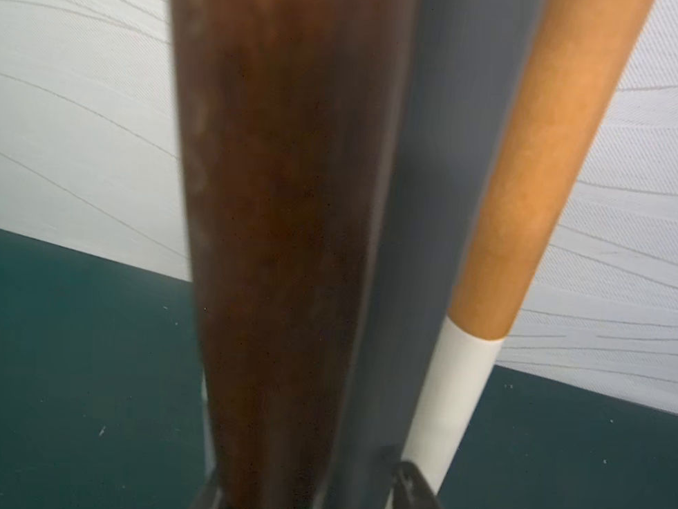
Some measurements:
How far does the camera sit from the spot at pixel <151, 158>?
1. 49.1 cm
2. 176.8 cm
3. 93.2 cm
1.
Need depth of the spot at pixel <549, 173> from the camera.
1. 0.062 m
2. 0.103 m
2.
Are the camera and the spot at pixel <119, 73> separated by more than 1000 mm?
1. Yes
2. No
2.
